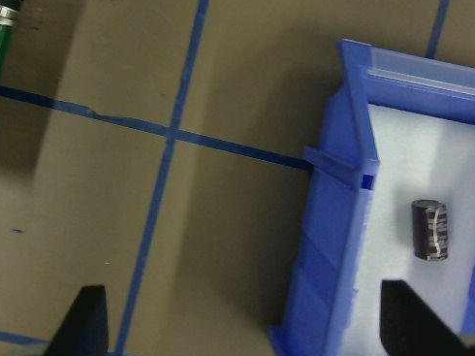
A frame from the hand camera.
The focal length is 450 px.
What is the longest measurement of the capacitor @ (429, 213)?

about 5.8 cm

